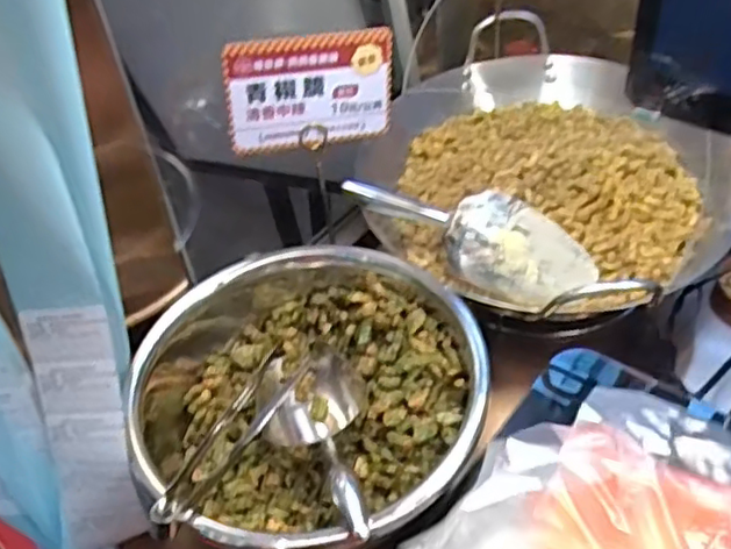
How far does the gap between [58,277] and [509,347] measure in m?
0.472

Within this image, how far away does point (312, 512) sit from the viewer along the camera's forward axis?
1.919ft

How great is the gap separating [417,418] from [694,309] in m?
0.325

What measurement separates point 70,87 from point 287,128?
0.229 meters

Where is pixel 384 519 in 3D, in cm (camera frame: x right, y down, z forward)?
(1.3, 16.4, 49.0)

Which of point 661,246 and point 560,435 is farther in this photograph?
point 661,246

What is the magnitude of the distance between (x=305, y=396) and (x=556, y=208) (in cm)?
29.5

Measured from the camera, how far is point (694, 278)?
61.1 centimetres

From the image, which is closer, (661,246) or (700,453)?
(700,453)

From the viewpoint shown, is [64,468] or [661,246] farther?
[661,246]

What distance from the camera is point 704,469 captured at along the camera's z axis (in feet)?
1.602

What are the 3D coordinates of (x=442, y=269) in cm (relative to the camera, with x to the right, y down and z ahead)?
(7.3, -0.5, 69.7)

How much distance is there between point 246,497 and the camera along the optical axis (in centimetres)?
60.8

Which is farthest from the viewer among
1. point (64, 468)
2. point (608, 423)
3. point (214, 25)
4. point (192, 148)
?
point (214, 25)

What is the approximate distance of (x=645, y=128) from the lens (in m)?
0.753

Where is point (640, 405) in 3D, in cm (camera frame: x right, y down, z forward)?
(18.6, 8.8, 49.4)

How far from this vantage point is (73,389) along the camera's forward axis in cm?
53.0

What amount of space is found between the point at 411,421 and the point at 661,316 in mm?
267

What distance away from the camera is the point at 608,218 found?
2.268 feet

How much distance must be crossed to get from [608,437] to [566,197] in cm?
29.3

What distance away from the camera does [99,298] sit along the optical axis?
0.502 metres

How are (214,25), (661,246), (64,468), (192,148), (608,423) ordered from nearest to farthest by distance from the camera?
(608,423)
(64,468)
(661,246)
(192,148)
(214,25)

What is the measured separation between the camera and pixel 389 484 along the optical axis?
56.9cm
